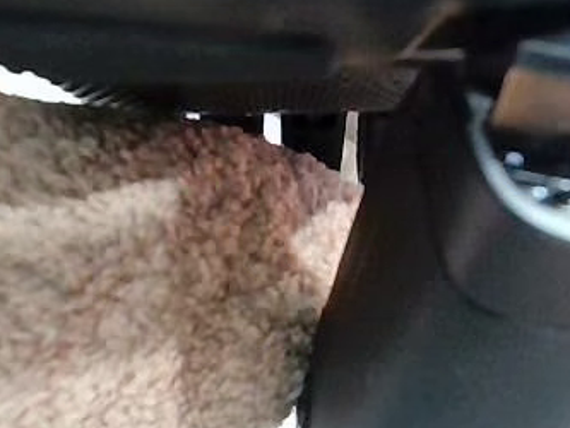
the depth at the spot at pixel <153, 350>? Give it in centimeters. Relative to the camera, the spot at pixel <153, 350> sits at a depth of 7 cm.
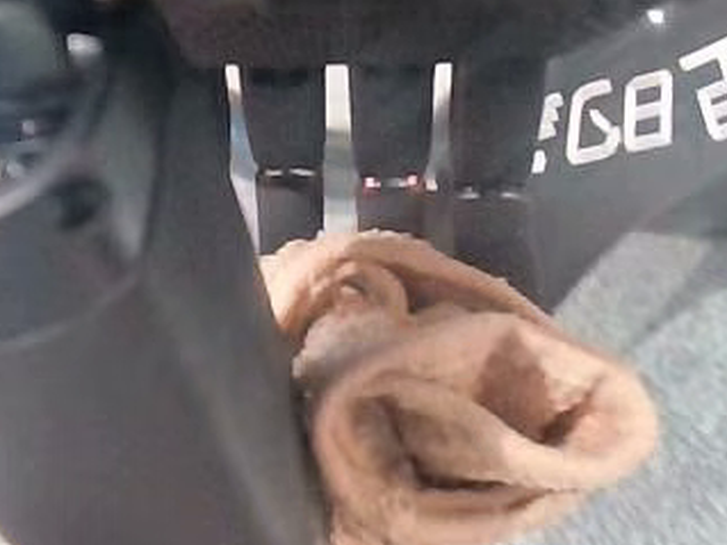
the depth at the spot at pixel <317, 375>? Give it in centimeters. Relative to the camera, the spot at pixel <317, 375> sits at a depth of 9 cm.
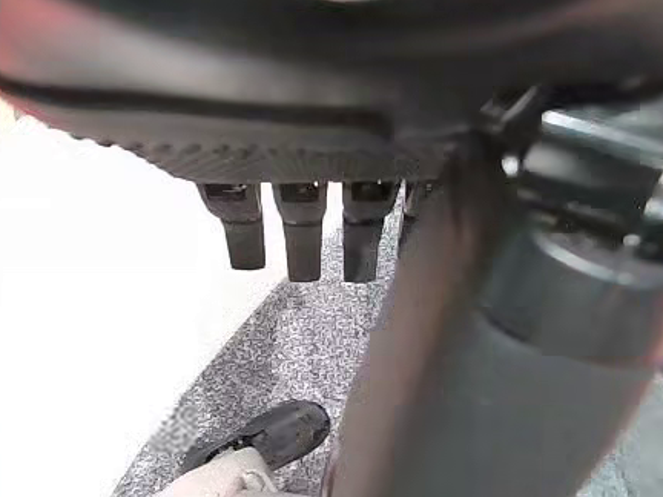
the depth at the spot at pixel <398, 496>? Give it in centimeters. Relative to the camera, the spot at pixel <398, 496> sits at a depth of 9 cm.
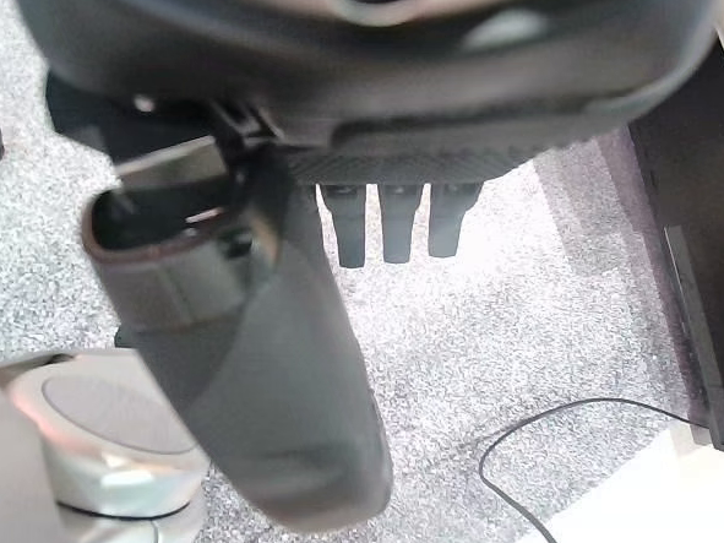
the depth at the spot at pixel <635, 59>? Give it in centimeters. Relative to the camera, the spot at pixel <635, 59> sits at a depth of 5 cm.
